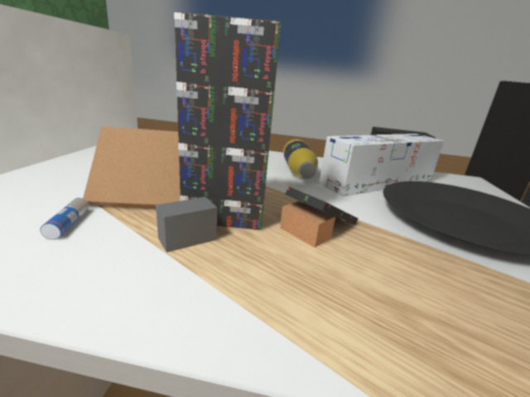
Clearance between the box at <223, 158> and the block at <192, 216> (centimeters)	0.8 centimeters
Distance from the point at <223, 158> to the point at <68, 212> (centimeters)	19.1 centimeters
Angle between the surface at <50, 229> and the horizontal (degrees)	90 deg
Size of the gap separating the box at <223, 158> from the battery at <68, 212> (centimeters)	12.0 centimeters
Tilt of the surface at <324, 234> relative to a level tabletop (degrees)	90 deg
